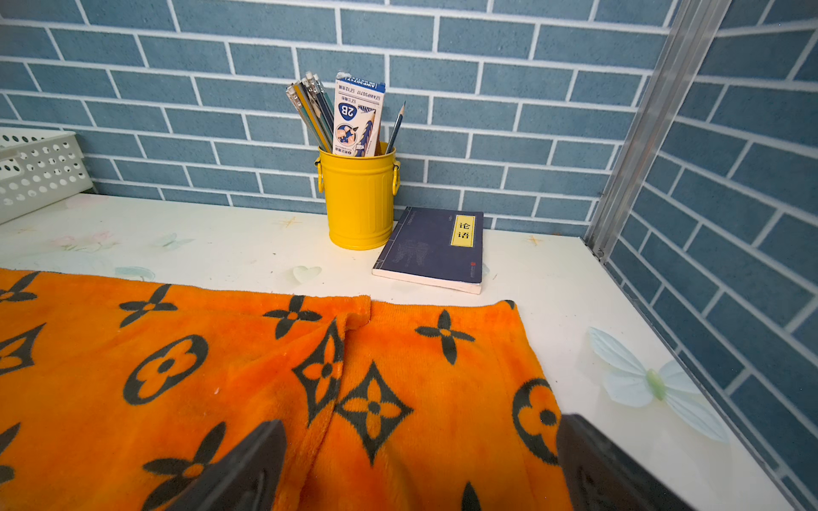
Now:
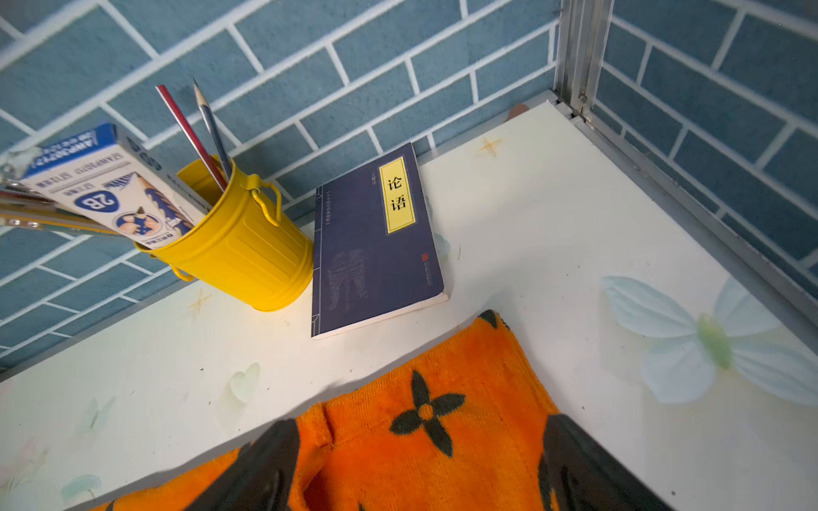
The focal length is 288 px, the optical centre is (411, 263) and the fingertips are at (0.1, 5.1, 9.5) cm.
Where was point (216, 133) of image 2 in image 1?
[394, 135]
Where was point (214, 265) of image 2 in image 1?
[349, 186]
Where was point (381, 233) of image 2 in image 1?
[445, 243]
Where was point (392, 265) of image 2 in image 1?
[447, 259]
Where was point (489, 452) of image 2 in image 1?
[482, 372]
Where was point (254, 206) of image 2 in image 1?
[391, 174]
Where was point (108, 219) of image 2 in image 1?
[339, 122]
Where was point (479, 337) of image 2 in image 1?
[499, 311]
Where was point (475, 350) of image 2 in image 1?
[492, 318]
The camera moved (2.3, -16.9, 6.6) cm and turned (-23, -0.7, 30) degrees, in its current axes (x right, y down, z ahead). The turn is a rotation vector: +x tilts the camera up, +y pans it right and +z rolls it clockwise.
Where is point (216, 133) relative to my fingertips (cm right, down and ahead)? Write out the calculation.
Match in image 1: (394, 135)
Lens distortion: small
Without the rotation = (394, 135) rotated by (23, 0.7, -30) degrees = (276, 0)
Disparity in y = 0 - 133 = -133 px
Pixels from centre = 0 - 263 = -263 px
Depth = (focal length · move down - pixels from centre · move ahead) / disparity = (288 · (-16.9) - (-263) · 6.6) / (-133) = (-4867.2 - (-1735.8)) / (-133) = -3131.4 / (-133) = 23.5 cm
Right of the camera ≈ -16.1 cm
Down from the camera ≈ -9.9 cm
Offset = (right, down, depth) - fingertips = (-16.1, -9.9, 23.5) - (0.1, 5.1, 9.5) = (-16.2, -15.0, 14.0) cm
Would the fingertips close on that exact spot? no
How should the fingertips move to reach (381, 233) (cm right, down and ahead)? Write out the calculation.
Match in image 1: (445, 243)
Lens distortion: small
Without the rotation = (445, 243) rotated by (23, 0.7, -30) degrees = (404, 104)
Disparity in y = 104 - 233 = -129 px
Pixels from centre = 104 - 263 = -159 px
Depth = (focal length · move down - pixels from centre · move ahead) / disparity = (288 · (-16.9) - (-159) · 6.6) / (-129) = (-4867.2 - (-1049.4)) / (-129) = -3817.8 / (-129) = 29.6 cm
Right of the camera ≈ -3.1 cm
Down from the camera ≈ -2.9 cm
Offset = (right, down, depth) - fingertips = (-3.1, -2.9, 29.6) - (0.1, 5.1, 9.5) = (-3.2, -8.0, 20.1) cm
Would the fingertips close on that exact spot? no
